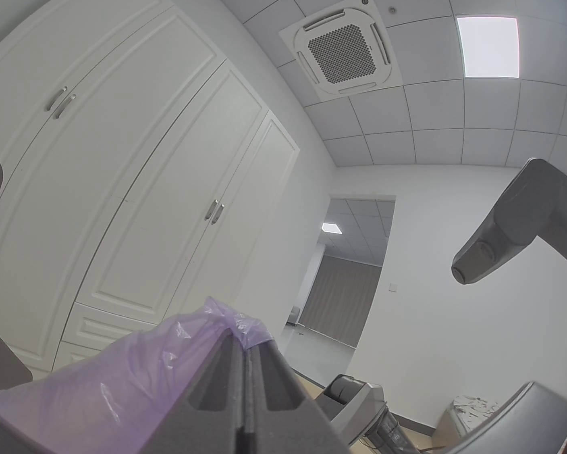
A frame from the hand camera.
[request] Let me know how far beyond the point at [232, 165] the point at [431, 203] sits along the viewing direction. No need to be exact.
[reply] About 1.24 m further away.
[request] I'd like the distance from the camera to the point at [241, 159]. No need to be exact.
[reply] The depth is 1.07 m.
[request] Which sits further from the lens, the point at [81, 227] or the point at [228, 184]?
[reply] The point at [228, 184], I'd say.
